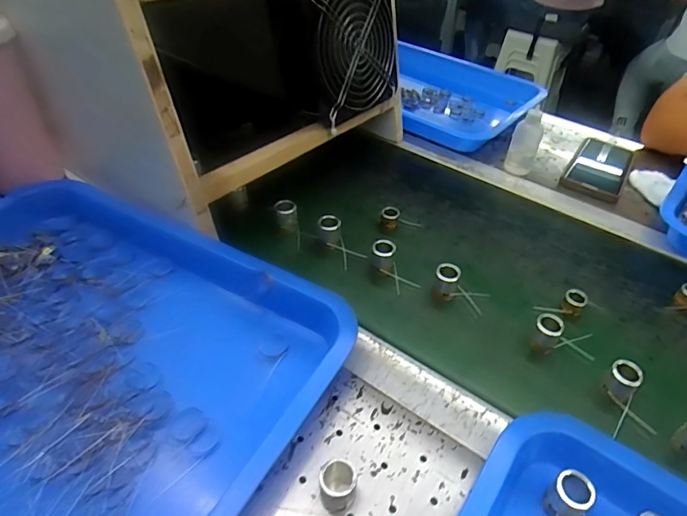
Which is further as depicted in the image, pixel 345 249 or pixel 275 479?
pixel 345 249

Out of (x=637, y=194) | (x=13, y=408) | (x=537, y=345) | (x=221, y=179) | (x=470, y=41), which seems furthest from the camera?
(x=470, y=41)

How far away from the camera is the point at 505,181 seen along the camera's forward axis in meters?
0.575

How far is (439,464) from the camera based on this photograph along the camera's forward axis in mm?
309

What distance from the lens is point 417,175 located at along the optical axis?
23.10 inches

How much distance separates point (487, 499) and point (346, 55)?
1.461 feet

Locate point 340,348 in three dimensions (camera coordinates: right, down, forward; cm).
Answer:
(-0.1, 6.8, 33.9)

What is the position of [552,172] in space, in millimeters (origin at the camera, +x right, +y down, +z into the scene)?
(285, -117, 590)

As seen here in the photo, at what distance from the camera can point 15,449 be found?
31.3 centimetres

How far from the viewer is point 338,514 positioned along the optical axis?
288 mm

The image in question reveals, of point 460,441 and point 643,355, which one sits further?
point 643,355

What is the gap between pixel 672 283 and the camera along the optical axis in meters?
0.452

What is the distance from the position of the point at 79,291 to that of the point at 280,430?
23.3 centimetres

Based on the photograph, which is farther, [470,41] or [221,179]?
[470,41]

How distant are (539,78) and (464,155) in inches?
57.81

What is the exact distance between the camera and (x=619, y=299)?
0.435 metres

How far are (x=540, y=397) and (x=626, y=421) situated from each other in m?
0.065

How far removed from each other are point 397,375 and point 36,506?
0.244 metres

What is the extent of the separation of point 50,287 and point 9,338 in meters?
0.056

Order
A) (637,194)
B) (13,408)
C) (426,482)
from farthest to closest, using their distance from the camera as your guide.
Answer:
(637,194) > (13,408) > (426,482)

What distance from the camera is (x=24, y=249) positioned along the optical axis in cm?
42.9

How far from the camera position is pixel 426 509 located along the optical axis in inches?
11.39

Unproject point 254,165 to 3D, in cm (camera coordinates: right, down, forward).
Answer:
(-8.8, -9.3, 46.4)
